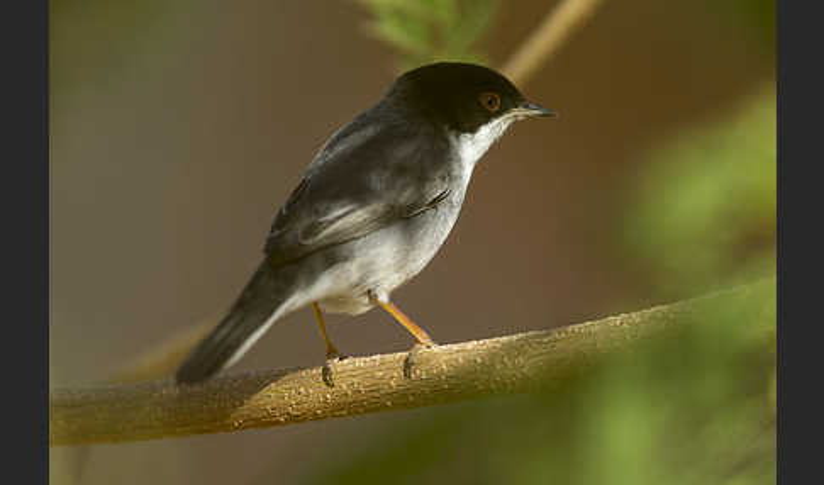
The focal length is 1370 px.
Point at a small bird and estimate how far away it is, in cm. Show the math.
Position in the image: (370, 209)
Endpoints: (194, 382), (499, 73)
Size in the image = sqrt((499 - 194)^2 + (382 - 73)^2) = 434 px
Actual size: about 13.1 cm
Distance = focal length * actual size / size in the image = 1370 * 13.1 / 434 = 41.4 cm
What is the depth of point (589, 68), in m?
0.420
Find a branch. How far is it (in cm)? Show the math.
Position in the image: (370, 382)
Endpoints: (55, 433), (772, 321)
Size in the image = sqrt((772 - 55)^2 + (433 - 321)^2) = 726 px
Actual size: about 20.4 cm
Distance = focal length * actual size / size in the image = 1370 * 20.4 / 726 = 38.5 cm
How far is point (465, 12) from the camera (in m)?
0.425
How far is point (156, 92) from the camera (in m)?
0.431
